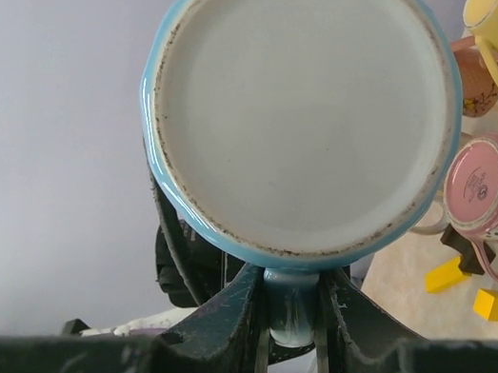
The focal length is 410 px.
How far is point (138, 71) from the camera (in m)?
0.593
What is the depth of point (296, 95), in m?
0.098
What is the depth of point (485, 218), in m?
0.309
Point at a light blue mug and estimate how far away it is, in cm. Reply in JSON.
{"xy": [302, 80], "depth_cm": 9.8}
